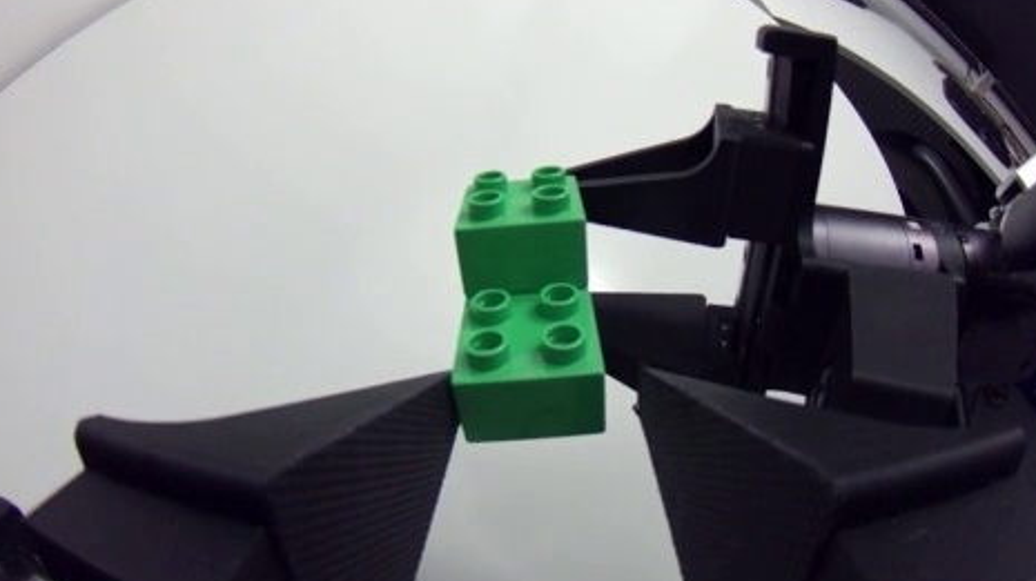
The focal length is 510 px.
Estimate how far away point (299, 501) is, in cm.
5.3
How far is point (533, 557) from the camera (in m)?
0.266
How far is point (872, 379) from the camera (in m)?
0.086
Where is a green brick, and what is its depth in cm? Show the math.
Position in the image: (529, 372)
Edges: (453, 368), (600, 356)
Size in the image = sqrt((600 - 453)^2 + (368 - 356)^2) = 147 px
Actual size ≈ 3.7 cm
Depth = focal length * actual size / size in the image = 510 * 3.7 / 147 = 12.8 cm
